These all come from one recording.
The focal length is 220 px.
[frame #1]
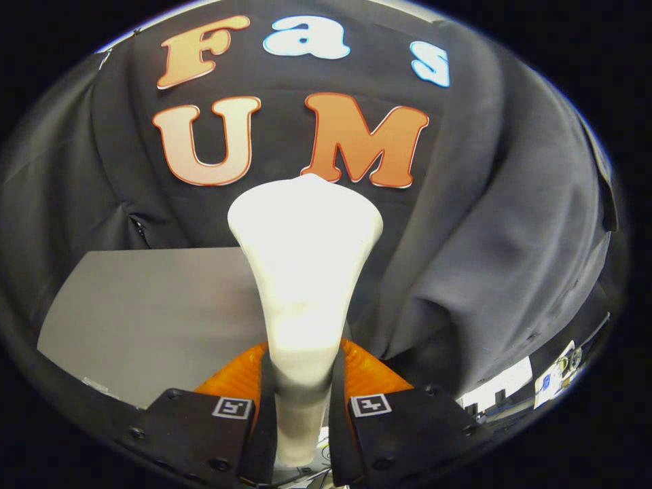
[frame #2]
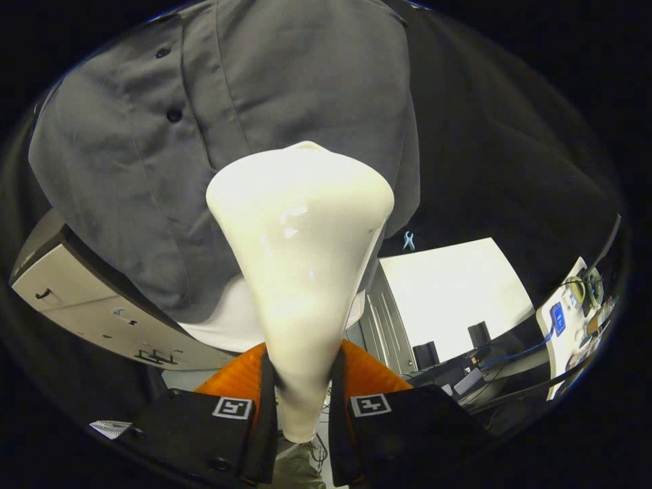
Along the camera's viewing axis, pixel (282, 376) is 9.9 cm out.
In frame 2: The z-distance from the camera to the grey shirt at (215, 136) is 16.1 cm.
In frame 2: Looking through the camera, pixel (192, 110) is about 13.4 cm away.
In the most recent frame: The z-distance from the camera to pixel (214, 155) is 17.2 cm.
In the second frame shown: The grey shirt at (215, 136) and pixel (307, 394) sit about 24.5 cm from each other.
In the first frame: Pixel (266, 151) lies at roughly 64.2 cm from the camera.
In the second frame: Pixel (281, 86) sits 14.4 cm from the camera.
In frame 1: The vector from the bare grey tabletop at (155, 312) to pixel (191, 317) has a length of 5.9 cm.
